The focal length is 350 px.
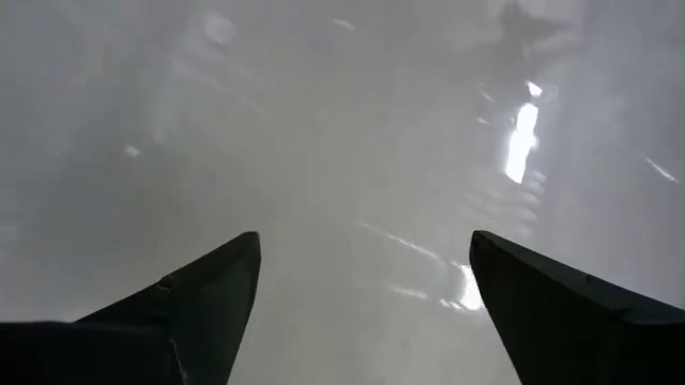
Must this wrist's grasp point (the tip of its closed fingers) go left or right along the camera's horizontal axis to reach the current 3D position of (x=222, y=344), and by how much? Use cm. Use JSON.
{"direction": "left", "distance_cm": 3.7}

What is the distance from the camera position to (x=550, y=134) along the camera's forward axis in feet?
0.95

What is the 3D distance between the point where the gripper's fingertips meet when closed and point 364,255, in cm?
9.4

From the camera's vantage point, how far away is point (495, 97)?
25.6 cm

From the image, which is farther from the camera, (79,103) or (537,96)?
(537,96)

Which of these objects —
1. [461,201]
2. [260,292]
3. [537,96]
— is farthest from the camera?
[537,96]

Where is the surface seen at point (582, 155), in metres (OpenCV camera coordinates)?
(0.221, -0.032, 0.316)

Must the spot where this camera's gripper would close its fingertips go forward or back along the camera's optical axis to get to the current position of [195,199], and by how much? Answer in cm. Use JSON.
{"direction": "forward", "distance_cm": 4.9}

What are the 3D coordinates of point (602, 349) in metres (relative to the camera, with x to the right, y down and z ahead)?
(0.047, 0.028, 0.062)

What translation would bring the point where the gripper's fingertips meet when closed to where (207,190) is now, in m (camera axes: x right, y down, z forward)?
(-0.072, -0.019, 0.051)

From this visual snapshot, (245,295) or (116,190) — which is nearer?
(245,295)

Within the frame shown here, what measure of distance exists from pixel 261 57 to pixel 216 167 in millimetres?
59

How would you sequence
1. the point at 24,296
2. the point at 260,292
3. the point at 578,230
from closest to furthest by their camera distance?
the point at 24,296, the point at 260,292, the point at 578,230

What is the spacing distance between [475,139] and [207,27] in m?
0.18

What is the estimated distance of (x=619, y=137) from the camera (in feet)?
1.15

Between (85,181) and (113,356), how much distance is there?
12.0cm

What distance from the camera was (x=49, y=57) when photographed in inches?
5.18

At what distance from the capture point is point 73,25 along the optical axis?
135 mm

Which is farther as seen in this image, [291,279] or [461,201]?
[461,201]

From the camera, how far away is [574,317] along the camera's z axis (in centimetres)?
6.8

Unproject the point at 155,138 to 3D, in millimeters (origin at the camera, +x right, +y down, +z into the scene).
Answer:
(-80, -23, 150)

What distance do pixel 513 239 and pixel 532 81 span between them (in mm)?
127

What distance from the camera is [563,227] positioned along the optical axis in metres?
0.30

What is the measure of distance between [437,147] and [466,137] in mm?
29

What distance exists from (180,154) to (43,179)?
4.9 centimetres

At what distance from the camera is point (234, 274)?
0.08 meters

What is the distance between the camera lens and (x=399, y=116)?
213 millimetres
